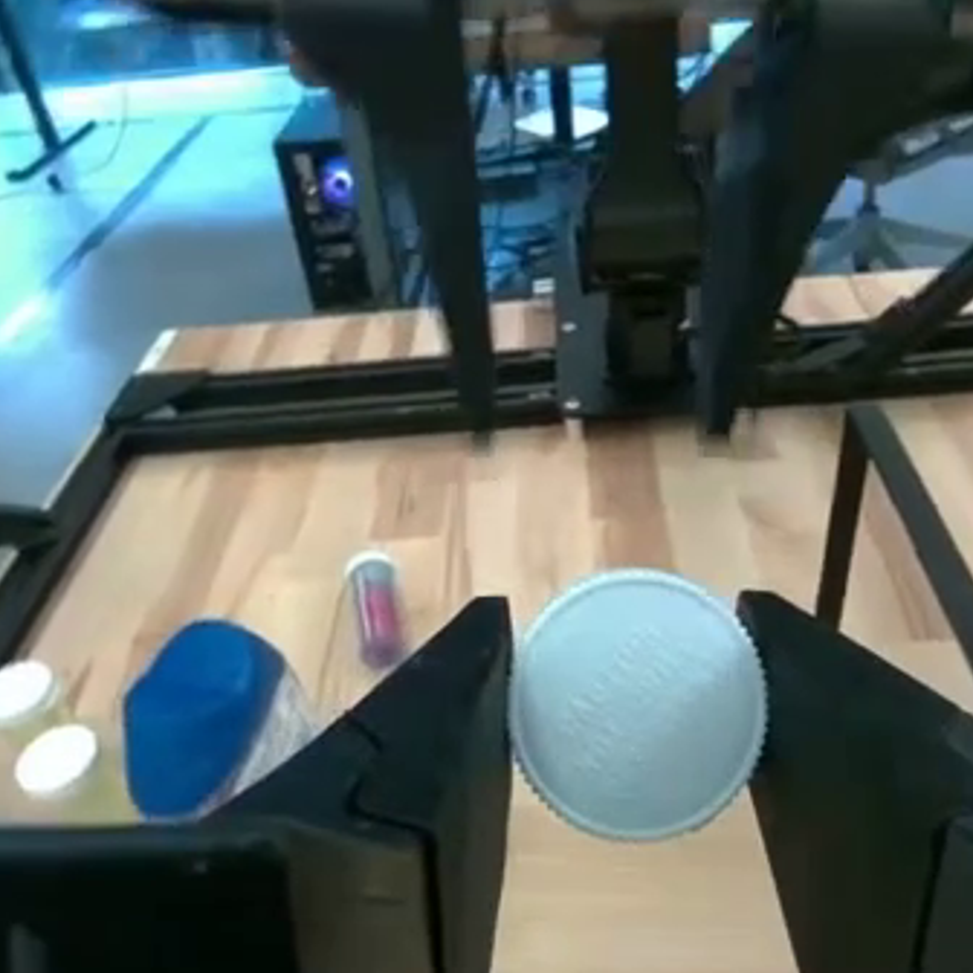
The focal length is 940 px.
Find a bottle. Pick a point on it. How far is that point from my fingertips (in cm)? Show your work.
Where the fingertips would meet: pixel (617, 643), depth ≈ 11.0 cm
Bottle: pixel (641, 705), depth ≈ 9.1 cm
Ahead = object depth − fingertip depth = 9.1 − 11.0 = -1.9 cm
Right of the fingertips ≈ 0.1 cm
Down from the fingertips ≈ 0.3 cm
Straight-line distance = √(ahead² + right² + down²) = √((-1.9)² + 0.1² + 0.3²) = 1.9 cm
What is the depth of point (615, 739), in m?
0.091
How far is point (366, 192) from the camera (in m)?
2.127
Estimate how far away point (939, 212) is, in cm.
268.4
